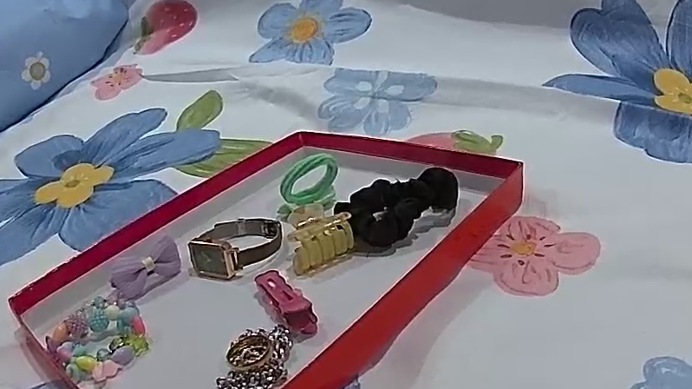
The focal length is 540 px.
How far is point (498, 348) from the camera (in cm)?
24.0
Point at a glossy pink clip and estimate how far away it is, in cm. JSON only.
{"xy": [292, 308], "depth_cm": 26.9}
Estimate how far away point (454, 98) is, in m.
0.462
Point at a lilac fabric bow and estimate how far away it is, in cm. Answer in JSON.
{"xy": [138, 273], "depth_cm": 33.3}
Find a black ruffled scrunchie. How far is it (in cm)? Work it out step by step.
Location: (384, 210)
Edge pixels: (353, 231), (451, 172)
Apparent size = sqrt((451 - 353)**2 + (231 - 172)**2) = 114 px
Physical size ~ 7.3 cm
Depth = focal length * physical size / apparent size = 540 * 7.3 / 114 = 34.6 cm
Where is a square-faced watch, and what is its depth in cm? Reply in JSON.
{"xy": [215, 257], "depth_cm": 33.4}
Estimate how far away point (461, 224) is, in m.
0.283
